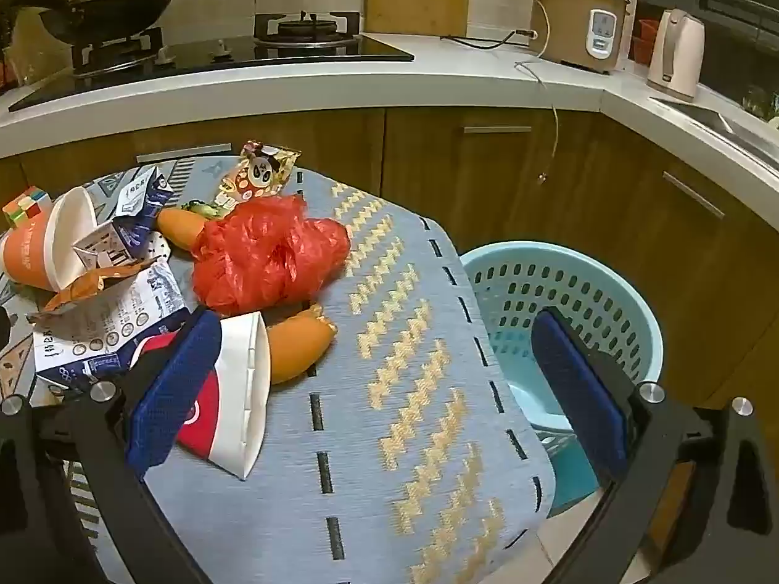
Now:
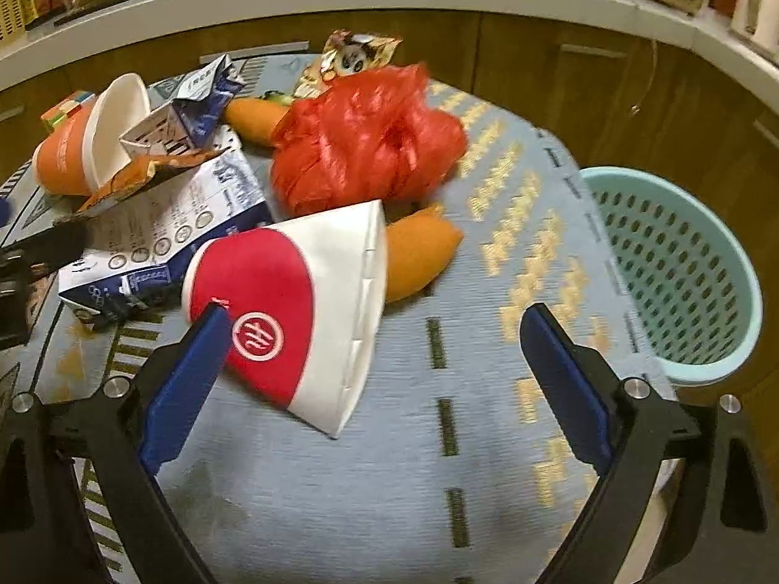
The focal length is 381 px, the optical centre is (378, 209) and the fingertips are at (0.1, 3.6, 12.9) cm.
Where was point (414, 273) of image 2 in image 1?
[295, 360]
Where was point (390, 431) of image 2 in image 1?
[282, 476]
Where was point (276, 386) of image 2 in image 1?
[197, 442]
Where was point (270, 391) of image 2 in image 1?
[194, 445]
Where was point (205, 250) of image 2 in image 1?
[143, 346]
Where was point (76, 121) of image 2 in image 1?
[36, 225]
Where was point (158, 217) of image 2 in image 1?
[108, 315]
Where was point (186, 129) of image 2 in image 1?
[124, 243]
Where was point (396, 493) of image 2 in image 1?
[286, 520]
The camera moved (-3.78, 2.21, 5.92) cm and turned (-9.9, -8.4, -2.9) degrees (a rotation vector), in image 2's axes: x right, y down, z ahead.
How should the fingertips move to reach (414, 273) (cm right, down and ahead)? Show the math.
Same point in image 1: (295, 360)
Lens distortion: too large to triangulate
Depth by eye ≈ 17.0 cm
Right of the camera = (x - centre x) * depth / focal length = (414 - 378) * 17.0 / 381 = 1.6 cm
Down from the camera = (y - centre y) * depth / focal length = (273 - 209) * 17.0 / 381 = 2.9 cm
From the fingertips = (right, down, depth) - fingertips = (1.6, 2.9, 17.0) - (0.1, 3.6, 12.9) = (1.5, -0.7, 4.1) cm
Between the fingers? no
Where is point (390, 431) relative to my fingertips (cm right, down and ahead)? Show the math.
Same point in image 1: (282, 476)
Lens distortion: too large to triangulate
Depth by eye ≈ 13.7 cm
Right of the camera ≈ 0.5 cm
Down from the camera ≈ 9.1 cm
From the fingertips = (right, down, depth) - fingertips = (0.5, 9.1, 13.7) - (0.1, 3.6, 12.9) = (0.4, 5.5, 0.8) cm
Between the fingers? no
